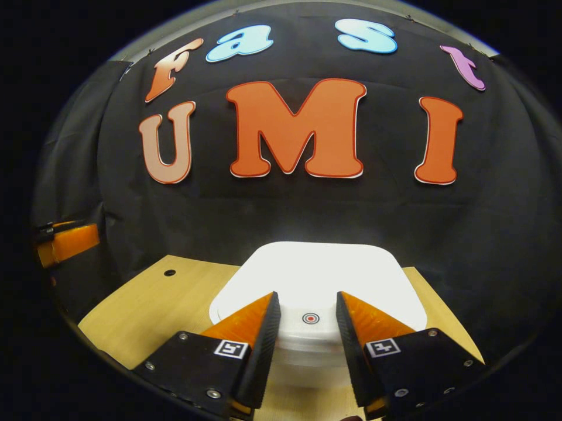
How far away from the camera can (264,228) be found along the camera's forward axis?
0.57 m

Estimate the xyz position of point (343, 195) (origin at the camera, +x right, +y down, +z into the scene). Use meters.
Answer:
(0.161, -0.047, 0.465)

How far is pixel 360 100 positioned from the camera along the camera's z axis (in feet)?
1.11

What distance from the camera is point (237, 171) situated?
0.49m

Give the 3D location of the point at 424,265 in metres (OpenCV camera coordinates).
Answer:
(0.528, 0.235, 0.520)

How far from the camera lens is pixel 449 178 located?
365mm

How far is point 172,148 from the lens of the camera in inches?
19.92

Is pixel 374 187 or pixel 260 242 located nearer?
pixel 374 187

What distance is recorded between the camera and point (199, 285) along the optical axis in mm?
555

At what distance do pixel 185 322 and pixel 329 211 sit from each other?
541mm

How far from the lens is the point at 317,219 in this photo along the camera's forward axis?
1.692 feet

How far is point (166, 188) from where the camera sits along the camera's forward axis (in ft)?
1.92

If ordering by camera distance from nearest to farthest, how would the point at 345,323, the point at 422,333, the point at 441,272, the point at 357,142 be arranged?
the point at 422,333, the point at 345,323, the point at 357,142, the point at 441,272

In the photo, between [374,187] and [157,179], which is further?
[157,179]

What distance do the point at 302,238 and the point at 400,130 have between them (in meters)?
0.44

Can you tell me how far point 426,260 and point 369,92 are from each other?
650 millimetres

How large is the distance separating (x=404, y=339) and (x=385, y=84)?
0.52 m
